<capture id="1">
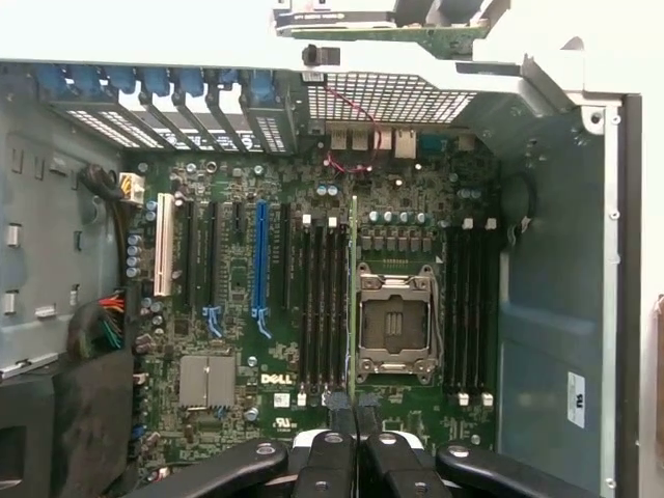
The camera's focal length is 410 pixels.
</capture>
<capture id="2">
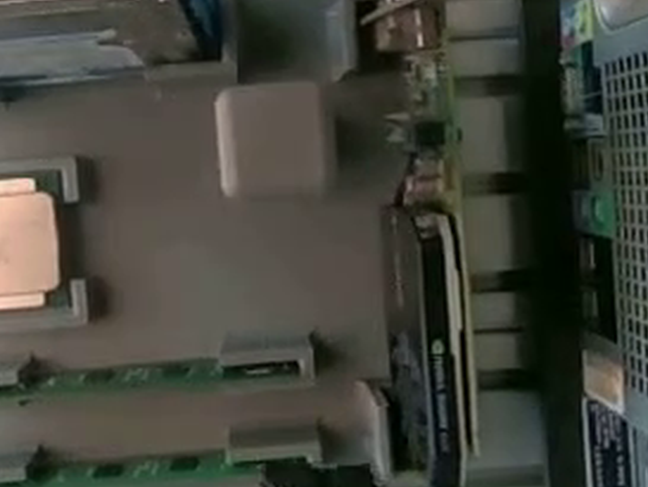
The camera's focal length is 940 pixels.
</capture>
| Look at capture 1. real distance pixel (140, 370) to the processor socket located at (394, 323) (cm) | 22.1 |
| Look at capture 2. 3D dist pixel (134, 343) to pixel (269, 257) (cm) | 6.3 |
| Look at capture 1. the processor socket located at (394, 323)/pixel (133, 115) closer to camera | pixel (133, 115) |
